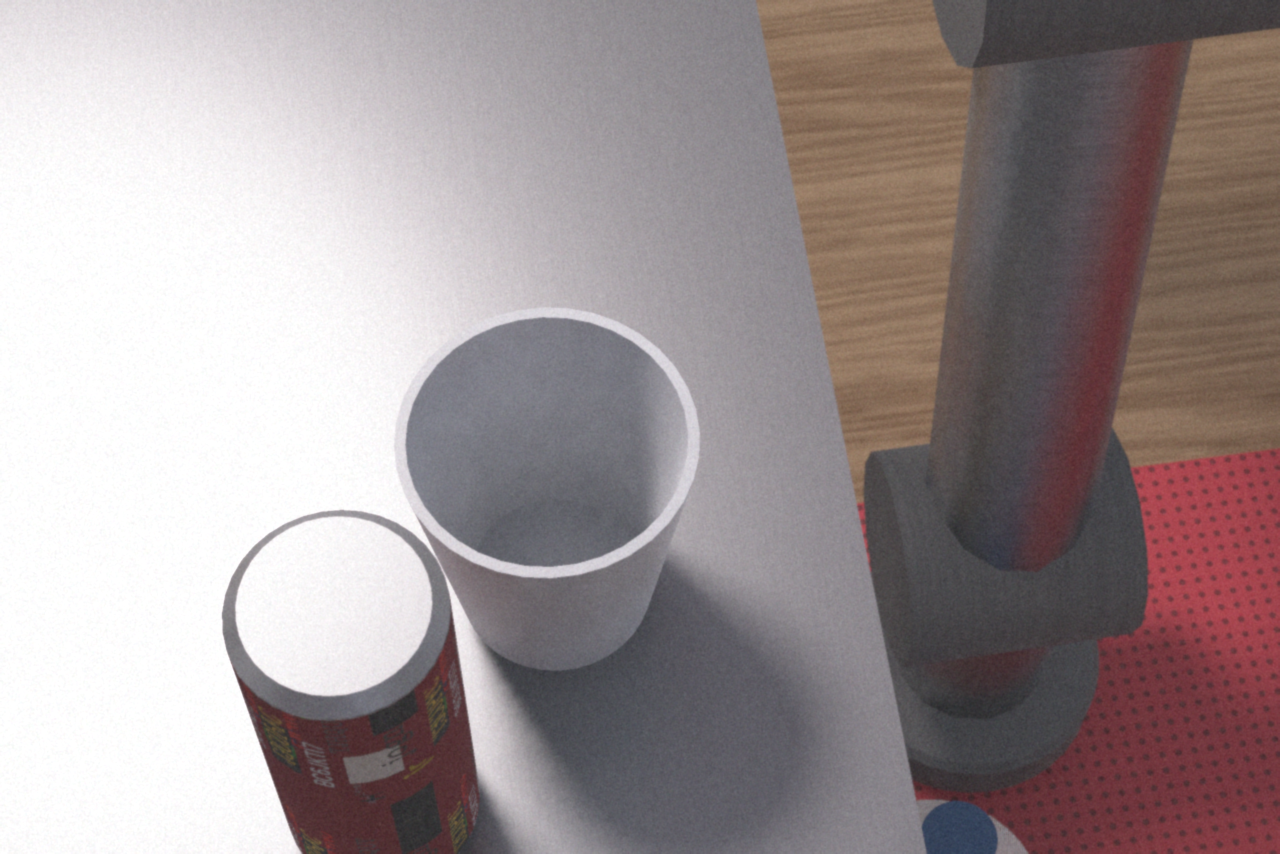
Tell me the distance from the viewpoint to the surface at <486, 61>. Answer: About 820 millimeters from the camera.
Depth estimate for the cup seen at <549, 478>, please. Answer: I'd say 732 millimeters.
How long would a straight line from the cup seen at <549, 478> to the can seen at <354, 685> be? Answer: Roughly 169 millimeters in a straight line.
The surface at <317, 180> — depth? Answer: That's 798 millimeters.
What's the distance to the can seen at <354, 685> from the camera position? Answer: About 573 millimeters from the camera.
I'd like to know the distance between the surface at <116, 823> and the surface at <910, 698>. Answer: It comes to 666 millimeters.
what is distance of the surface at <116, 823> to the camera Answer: Looks like 698 millimeters.
